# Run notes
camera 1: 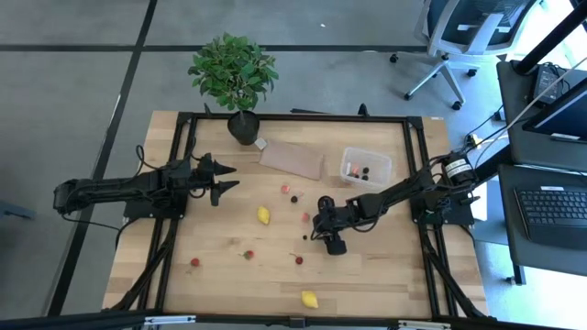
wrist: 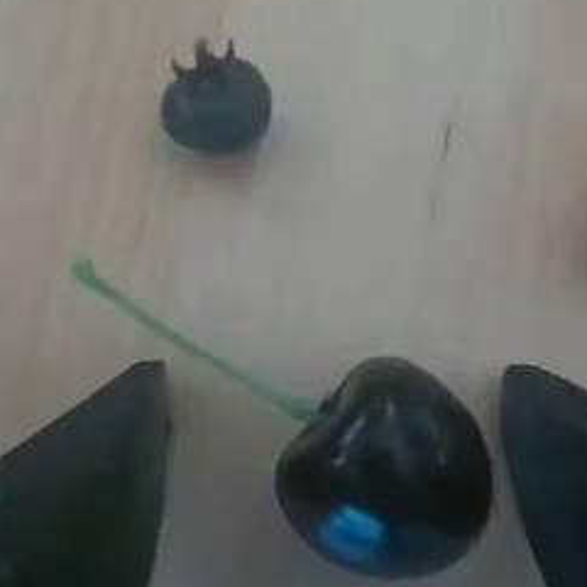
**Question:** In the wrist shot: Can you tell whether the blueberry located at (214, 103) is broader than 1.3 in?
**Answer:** Nope

